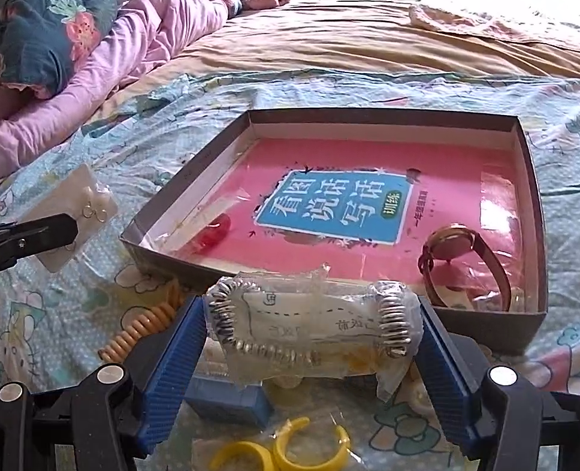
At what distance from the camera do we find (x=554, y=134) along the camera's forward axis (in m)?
0.303

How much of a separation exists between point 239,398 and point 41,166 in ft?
1.966

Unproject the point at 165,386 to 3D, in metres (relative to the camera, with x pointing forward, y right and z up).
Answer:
(0.079, -0.030, -0.036)

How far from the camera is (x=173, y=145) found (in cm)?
48.6

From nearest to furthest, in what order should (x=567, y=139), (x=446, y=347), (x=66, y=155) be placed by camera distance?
1. (x=446, y=347)
2. (x=567, y=139)
3. (x=66, y=155)

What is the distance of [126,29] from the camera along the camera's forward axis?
801mm

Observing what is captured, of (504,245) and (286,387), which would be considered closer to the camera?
(286,387)

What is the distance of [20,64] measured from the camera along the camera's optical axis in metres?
0.478

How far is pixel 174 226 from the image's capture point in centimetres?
33.6

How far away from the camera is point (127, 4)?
877 mm

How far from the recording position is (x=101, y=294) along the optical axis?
28.3cm

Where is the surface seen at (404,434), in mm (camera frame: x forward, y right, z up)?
(164, 58, -104)

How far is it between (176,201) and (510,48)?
0.639 meters

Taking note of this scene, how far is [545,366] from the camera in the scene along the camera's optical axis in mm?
160

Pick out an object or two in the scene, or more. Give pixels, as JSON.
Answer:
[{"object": "bagged bracelet", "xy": [310, 325]}]

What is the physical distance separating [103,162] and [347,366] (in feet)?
1.748

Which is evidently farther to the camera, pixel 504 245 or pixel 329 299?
pixel 504 245

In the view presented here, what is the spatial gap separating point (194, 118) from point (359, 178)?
342mm
